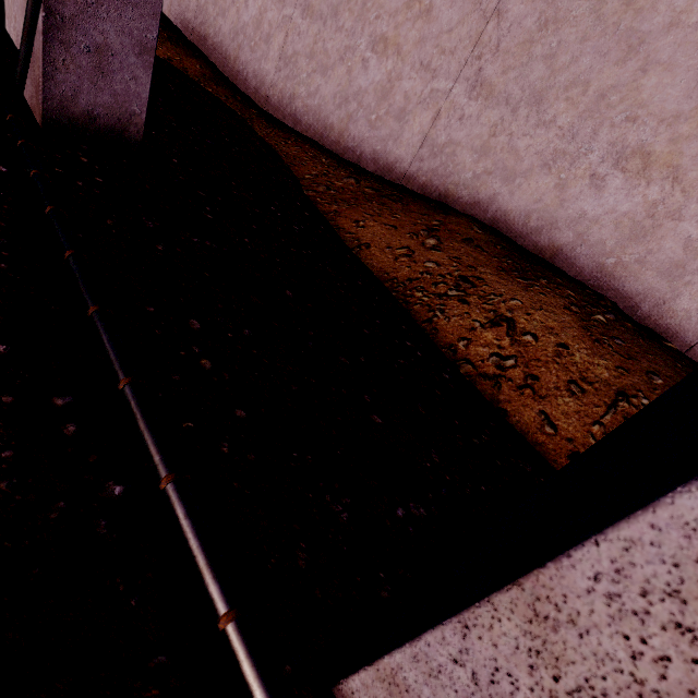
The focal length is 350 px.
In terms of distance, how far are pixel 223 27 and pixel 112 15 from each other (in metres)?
7.78

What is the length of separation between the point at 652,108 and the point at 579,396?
3.11m

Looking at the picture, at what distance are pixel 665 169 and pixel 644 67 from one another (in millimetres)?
1022

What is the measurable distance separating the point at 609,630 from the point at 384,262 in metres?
3.15

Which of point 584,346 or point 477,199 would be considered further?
point 477,199

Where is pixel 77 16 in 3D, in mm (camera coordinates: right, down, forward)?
(-1637, -2005, 2107)

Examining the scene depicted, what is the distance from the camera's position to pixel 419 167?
5.03 m

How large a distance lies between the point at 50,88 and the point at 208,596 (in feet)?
10.2

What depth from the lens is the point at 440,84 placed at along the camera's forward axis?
4707mm

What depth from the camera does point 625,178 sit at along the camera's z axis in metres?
3.54

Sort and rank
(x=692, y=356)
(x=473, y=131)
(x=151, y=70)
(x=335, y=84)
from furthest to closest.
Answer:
(x=335, y=84) > (x=473, y=131) > (x=692, y=356) > (x=151, y=70)

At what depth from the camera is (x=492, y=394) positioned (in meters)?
2.40

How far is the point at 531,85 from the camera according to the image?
13.1ft

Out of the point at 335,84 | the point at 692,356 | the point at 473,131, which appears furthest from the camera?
the point at 335,84

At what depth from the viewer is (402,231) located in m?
3.75

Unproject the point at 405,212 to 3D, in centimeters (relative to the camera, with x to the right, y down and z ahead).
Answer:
(68, -166, 423)

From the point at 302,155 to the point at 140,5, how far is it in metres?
3.47

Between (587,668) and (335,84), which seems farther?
(335,84)

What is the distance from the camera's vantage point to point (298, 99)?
6512mm

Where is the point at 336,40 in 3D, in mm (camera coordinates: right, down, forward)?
(-208, -5111, 5789)

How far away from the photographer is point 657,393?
2.46 m

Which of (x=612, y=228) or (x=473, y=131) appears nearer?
(x=612, y=228)

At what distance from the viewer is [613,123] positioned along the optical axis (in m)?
3.56
